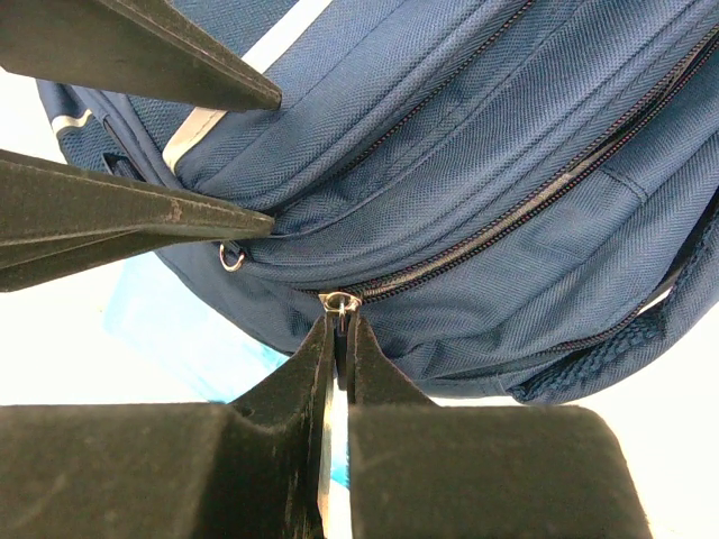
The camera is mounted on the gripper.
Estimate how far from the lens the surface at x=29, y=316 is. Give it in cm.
36.5 centimeters.
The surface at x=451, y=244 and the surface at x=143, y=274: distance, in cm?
26.7 centimeters.
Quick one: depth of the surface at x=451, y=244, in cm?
14.1 centimeters.
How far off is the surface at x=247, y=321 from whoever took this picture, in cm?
17.0 centimeters.
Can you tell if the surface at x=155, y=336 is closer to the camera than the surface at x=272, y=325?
No.
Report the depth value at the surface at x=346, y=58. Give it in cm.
13.4 centimeters.
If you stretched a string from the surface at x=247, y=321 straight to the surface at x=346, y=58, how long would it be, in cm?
10.0 centimeters.
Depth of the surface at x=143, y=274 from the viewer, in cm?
32.7 centimeters.
